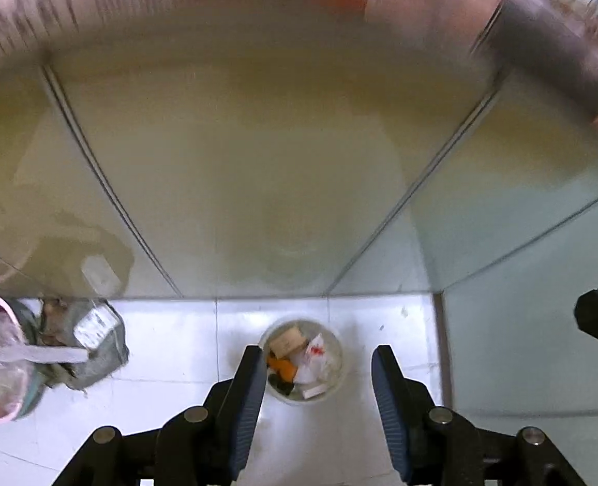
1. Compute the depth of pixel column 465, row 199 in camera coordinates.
Roughly 38.4 centimeters.
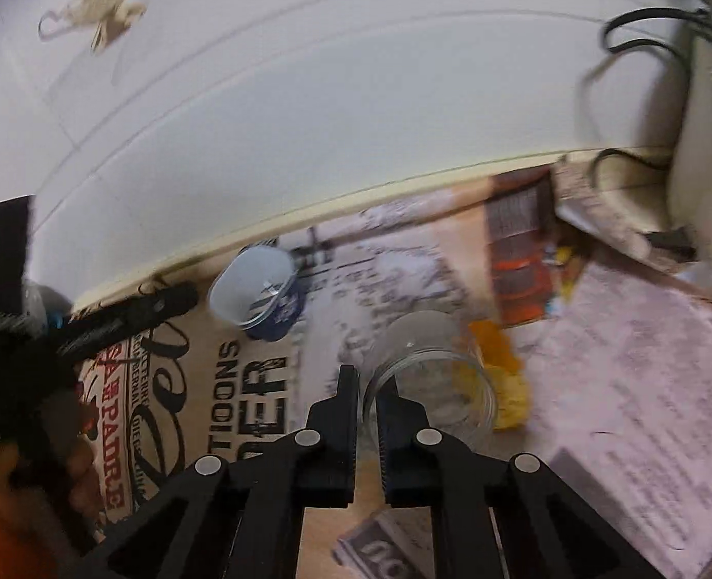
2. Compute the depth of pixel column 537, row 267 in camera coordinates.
Roughly 19.6 centimeters.
